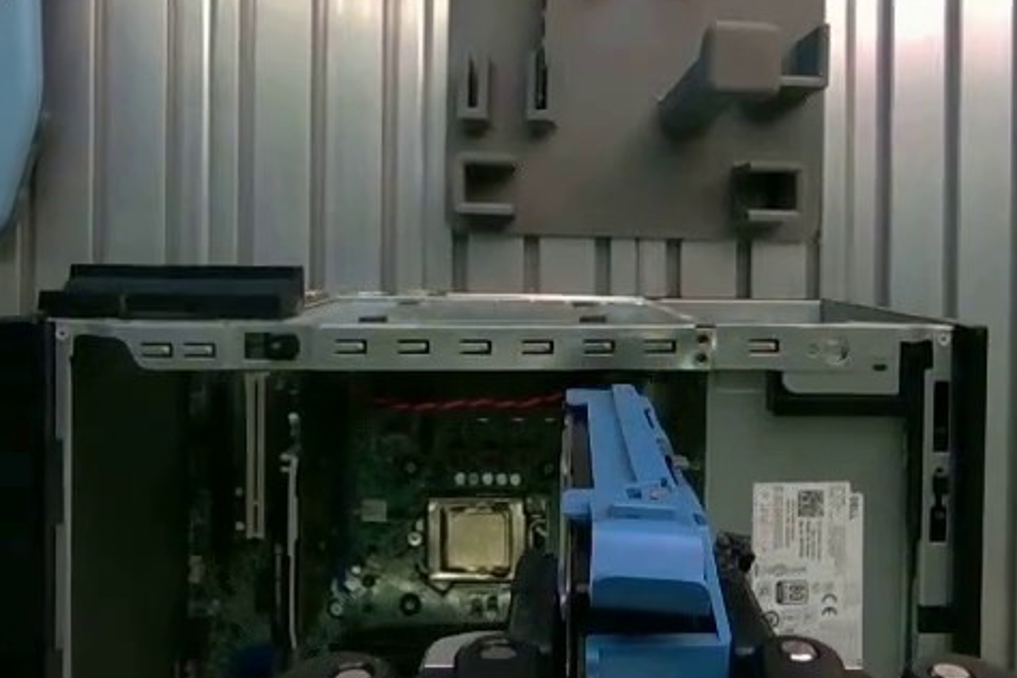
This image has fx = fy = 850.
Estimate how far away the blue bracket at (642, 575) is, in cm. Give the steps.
Physical size ≈ 1.9 cm
Edges: (588, 580), (714, 569)
Size in the image = sqrt((714 - 588)^2 + (580 - 569)^2) = 126 px
Depth = focal length * physical size / size in the image = 850 * 1.9 / 126 = 12.8 cm
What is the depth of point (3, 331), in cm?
29.4
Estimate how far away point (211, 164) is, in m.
0.465
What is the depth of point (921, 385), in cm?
31.4
